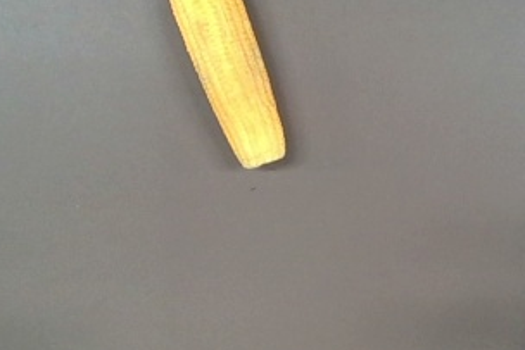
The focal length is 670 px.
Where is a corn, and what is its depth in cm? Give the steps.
Position in the image: (206, 0)
Edge pixels: (199, 75), (259, 54)
Span in pixels = sqrt((259 - 199)^2 + (75 - 54)^2) = 64 px
Physical span ≈ 4.7 cm
Distance = focal length * physical span / span in pixels = 670 * 4.7 / 64 = 49.2 cm
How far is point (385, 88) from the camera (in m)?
0.534
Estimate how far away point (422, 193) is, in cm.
55.2
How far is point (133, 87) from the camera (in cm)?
53.2
